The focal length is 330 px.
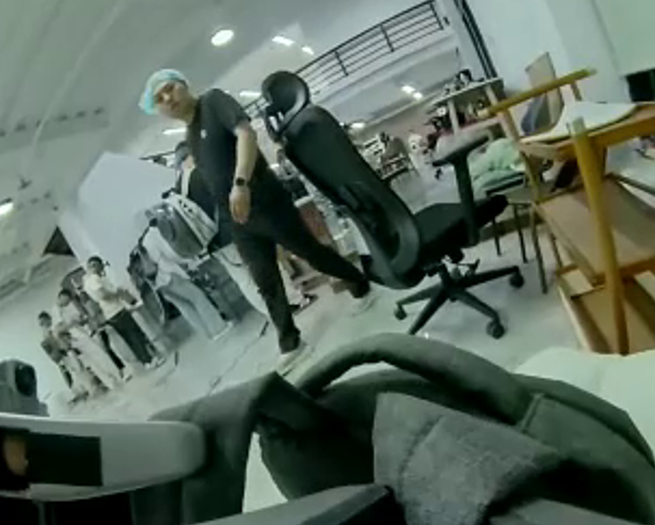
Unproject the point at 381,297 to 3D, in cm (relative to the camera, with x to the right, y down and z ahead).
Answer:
(33.4, 21.4, 204.9)

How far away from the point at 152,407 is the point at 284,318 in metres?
1.64

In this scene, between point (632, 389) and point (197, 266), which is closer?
point (632, 389)

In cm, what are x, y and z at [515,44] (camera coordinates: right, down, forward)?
(116.8, -157.1, 186.2)

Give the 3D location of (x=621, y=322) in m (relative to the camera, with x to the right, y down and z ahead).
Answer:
(0.474, 0.083, 0.391)

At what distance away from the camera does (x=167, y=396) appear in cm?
263.9

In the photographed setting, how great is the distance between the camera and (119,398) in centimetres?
362.7

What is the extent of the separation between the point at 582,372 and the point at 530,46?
205.0 cm

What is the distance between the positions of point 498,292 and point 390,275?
58.1 cm

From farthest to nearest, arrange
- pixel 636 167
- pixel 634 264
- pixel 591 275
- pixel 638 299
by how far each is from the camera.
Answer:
1. pixel 636 167
2. pixel 638 299
3. pixel 591 275
4. pixel 634 264

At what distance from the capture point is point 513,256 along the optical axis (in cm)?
155.3

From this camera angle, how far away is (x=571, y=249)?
0.55 metres

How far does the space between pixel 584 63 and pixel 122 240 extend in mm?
5461

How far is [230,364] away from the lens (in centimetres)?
246.9

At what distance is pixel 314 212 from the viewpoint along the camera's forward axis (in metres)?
3.06

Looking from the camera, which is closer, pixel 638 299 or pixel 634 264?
pixel 634 264

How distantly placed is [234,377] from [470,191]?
1897mm

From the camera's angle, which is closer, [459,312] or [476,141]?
[476,141]

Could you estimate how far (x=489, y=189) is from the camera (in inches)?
63.86

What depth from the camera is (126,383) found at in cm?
409.8

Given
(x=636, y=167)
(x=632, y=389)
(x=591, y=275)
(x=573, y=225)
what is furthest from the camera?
(x=636, y=167)

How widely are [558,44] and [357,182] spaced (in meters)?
1.15

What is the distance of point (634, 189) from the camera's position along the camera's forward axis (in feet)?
2.19
